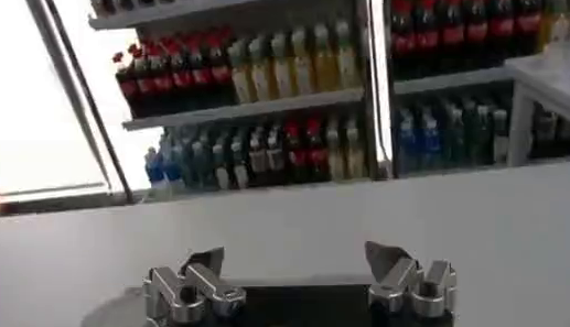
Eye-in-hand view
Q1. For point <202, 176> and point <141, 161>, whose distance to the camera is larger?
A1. point <141, 161>

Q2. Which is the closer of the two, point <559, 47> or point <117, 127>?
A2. point <559, 47>

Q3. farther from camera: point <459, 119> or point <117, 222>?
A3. point <459, 119>

